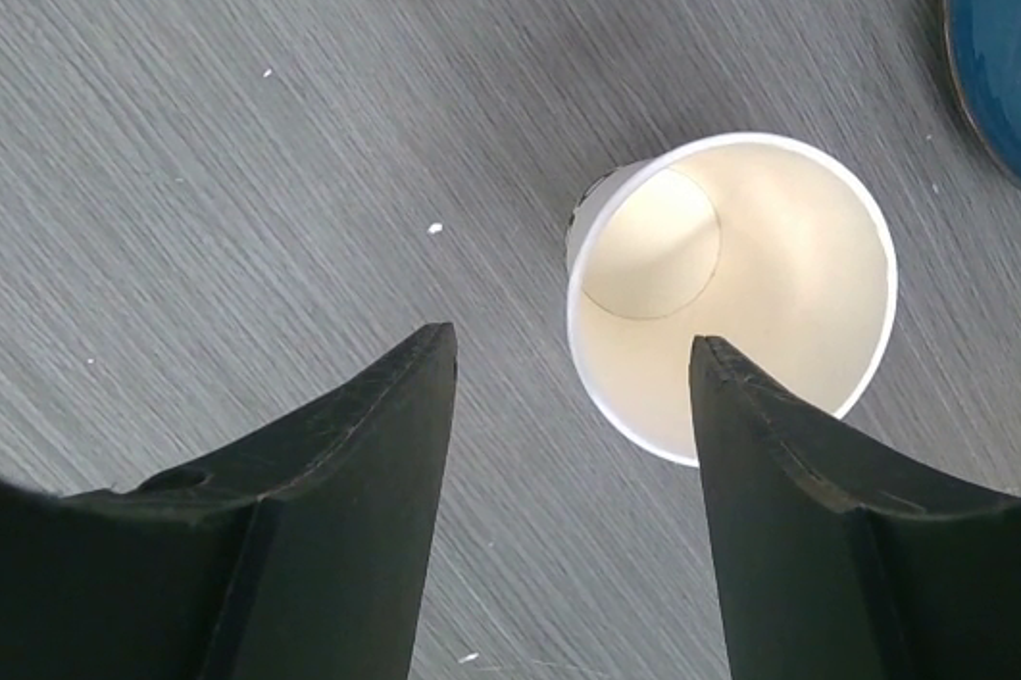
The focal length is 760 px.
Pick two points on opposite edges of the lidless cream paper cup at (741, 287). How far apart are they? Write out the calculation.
Actual span ≈ 8.8 cm
Opposite edges: (569, 346), (891, 236)
Span in pixels = √((891 − 569)² + (346 − 236)²) = 340 px
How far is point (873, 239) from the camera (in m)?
0.197
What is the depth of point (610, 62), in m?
0.284
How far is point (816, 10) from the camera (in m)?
0.292
